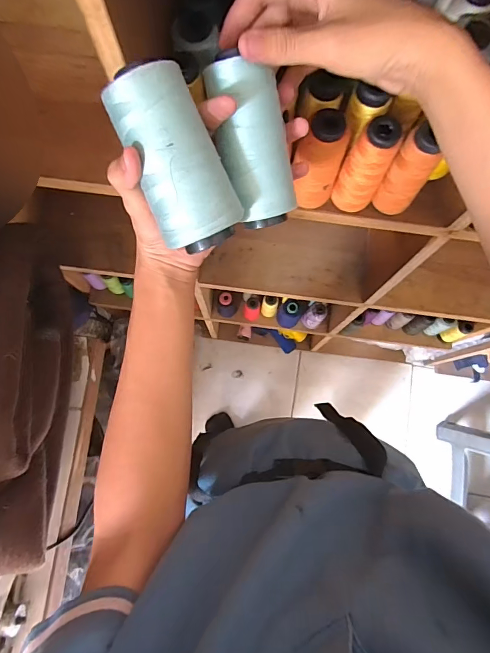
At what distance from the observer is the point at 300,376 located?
1401 mm

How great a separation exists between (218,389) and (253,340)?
8.20 inches

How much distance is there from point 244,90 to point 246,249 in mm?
523

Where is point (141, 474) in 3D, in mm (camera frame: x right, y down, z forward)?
(-80, 114, 302)

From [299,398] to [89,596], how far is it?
46.42 inches

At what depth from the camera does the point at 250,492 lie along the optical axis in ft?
1.063

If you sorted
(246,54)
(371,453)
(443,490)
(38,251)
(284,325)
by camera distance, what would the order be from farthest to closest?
(443,490), (284,325), (38,251), (371,453), (246,54)

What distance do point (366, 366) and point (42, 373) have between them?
114.3cm

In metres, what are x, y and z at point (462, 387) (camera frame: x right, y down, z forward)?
(0.745, 0.209, 1.345)

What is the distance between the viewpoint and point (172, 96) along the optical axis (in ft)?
0.766

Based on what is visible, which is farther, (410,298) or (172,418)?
(410,298)

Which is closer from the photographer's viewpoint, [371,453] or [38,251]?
[371,453]

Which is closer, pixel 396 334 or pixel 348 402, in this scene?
pixel 396 334

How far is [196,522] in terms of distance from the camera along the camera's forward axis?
29.8 centimetres

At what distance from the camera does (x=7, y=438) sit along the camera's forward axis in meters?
0.432

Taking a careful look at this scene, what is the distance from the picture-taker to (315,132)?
1.144 ft

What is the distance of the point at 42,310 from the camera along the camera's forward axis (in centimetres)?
54.3

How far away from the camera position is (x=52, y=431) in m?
0.551

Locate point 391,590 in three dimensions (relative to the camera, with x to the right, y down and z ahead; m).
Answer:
(0.083, 0.149, 0.222)

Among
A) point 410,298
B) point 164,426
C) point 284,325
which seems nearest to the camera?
point 164,426

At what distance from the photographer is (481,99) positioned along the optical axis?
0.768ft

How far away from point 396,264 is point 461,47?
41.8 cm

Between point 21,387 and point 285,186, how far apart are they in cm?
39.1
